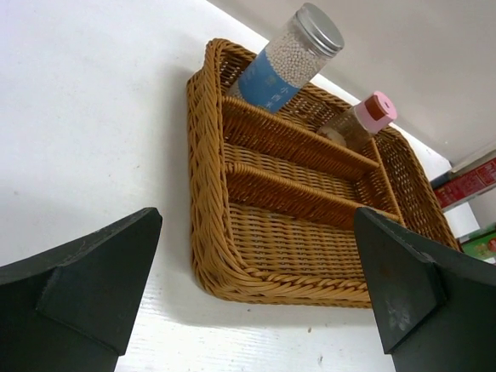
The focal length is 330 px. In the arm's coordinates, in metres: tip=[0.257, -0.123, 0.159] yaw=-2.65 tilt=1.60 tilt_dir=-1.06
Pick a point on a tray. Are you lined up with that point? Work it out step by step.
Tray: at (203, 182)
Where the gripper would land if lowered vertically: (138, 309)
Offset right in the image ≈ 0.017 m
Offset up in the image ≈ 0.101 m
Image right, in the arm's axes = (cos(yaw), sin(yaw)) = (cos(-2.65), sin(-2.65)) = (-0.882, -0.472)
Image up, in the arm's axes = (-sin(yaw), cos(yaw)) = (0.472, -0.882)
Move = offset right × image right + offset up × image up = 0.017 × (-0.882, -0.472) + 0.101 × (0.472, -0.882) = (0.033, -0.097) m
Target = tip + move = (0.257, -0.123) + (0.033, -0.097) = (0.290, -0.220) m
Length of the move = √(0.033² + (-0.097)²) = 0.102 m
Lined up (within 0.02 m)? 0.102 ≥ 0.02, so no
